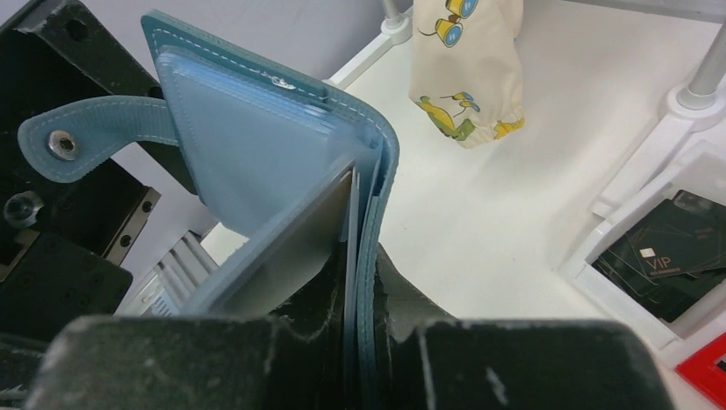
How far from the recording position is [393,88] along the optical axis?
2.174 ft

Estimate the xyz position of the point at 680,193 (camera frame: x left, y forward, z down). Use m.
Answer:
(-0.335, 0.394, -0.012)

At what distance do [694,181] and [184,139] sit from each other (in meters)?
0.475

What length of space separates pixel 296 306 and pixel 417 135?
53.8cm

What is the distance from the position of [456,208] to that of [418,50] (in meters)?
0.241

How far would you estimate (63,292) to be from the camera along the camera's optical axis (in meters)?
0.153

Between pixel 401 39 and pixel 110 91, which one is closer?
pixel 110 91

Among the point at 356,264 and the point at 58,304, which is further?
the point at 58,304

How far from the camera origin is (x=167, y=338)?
0.033 m

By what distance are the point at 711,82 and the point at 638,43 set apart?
161mm

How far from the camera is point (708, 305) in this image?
0.353 meters

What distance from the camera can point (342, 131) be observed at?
0.106 metres

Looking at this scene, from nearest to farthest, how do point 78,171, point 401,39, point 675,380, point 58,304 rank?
point 78,171
point 58,304
point 675,380
point 401,39

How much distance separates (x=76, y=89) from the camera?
14.3 centimetres

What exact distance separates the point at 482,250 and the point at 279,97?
0.411 m

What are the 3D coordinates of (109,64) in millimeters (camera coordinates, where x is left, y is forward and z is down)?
(97, 143, -54)

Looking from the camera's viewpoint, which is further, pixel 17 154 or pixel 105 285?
pixel 105 285

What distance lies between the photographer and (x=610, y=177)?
0.456 m

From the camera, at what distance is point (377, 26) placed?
750 mm

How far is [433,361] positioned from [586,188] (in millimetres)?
507

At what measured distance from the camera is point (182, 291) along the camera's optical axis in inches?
24.26

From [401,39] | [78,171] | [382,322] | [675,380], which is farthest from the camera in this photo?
[401,39]

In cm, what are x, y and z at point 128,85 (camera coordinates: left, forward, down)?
(9.3, 14.9, -4.7)
